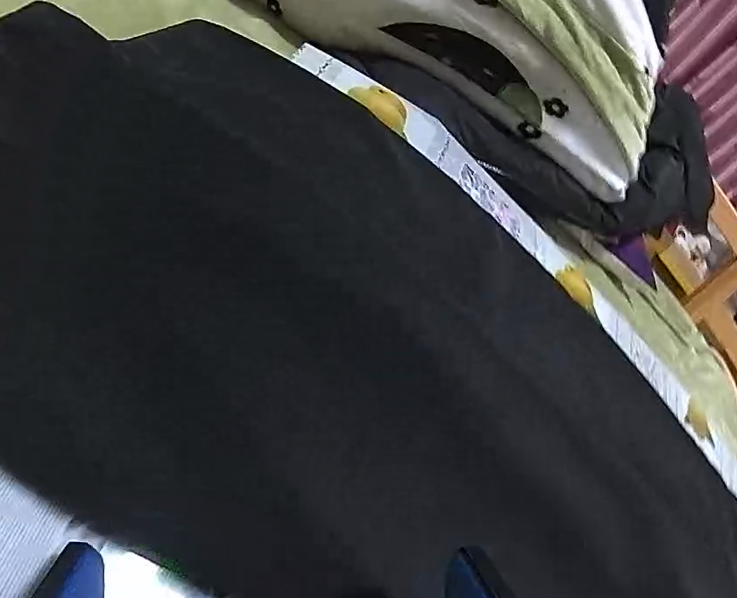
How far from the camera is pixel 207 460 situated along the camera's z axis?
0.417 ft

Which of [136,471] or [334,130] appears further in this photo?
[334,130]

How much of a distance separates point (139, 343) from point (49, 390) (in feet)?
0.092

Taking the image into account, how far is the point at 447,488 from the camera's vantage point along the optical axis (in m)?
0.174

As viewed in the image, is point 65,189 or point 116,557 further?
point 65,189

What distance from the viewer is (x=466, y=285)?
297 millimetres

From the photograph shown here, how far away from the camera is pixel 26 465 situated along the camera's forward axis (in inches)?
3.90

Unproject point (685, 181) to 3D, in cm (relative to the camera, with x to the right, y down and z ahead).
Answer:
(48.0, -19.8, 70.3)

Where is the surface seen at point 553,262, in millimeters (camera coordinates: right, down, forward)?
(179, -41, 503)

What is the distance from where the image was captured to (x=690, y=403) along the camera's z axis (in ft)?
1.840

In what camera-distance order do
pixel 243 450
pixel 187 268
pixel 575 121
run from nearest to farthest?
pixel 243 450
pixel 187 268
pixel 575 121

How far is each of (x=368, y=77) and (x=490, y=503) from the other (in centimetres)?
38.0

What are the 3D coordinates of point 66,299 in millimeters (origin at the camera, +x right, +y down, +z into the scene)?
(-78, -3, 126)

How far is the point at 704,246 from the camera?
180.3cm

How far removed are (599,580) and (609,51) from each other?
1.677ft

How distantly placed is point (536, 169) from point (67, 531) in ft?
1.793

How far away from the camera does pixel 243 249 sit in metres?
0.175

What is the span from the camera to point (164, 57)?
0.910 ft

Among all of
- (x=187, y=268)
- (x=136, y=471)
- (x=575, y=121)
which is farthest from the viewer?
(x=575, y=121)

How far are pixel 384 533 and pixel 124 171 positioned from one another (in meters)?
0.141

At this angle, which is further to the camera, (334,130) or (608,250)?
(608,250)

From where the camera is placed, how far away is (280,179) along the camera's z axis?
0.214 m

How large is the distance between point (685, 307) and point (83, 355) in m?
1.232
